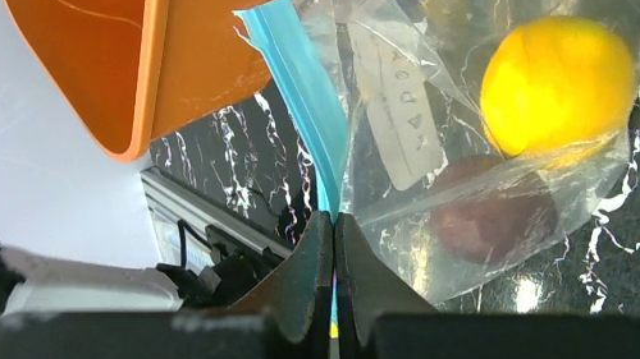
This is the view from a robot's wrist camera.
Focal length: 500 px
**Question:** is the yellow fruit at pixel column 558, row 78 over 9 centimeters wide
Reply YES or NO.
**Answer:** NO.

